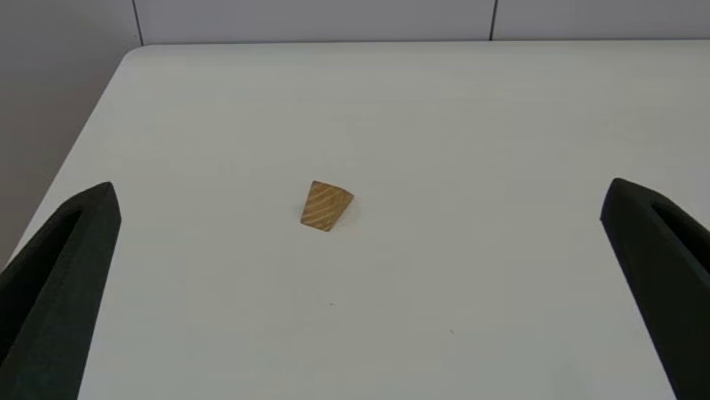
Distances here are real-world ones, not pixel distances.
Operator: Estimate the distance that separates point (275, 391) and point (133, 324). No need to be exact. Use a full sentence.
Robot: A string stretched from point (275, 391) to point (133, 324) would measure 11 cm.
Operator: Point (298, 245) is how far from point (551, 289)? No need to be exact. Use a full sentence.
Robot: A string stretched from point (551, 289) to point (298, 245) would measure 18 cm.
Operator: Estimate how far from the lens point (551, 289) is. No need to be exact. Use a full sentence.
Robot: Judging by eye, point (551, 289) is 44 cm from the camera.
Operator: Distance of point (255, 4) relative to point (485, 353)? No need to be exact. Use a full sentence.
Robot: The real-world distance between point (485, 353) and point (255, 4) is approximately 48 cm.
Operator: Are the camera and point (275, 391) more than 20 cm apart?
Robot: Yes
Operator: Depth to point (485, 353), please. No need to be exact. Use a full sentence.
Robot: Point (485, 353) sits 40 cm from the camera.
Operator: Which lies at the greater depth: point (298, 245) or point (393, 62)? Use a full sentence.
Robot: Depth comparison of point (298, 245) and point (393, 62): the farther is point (393, 62).
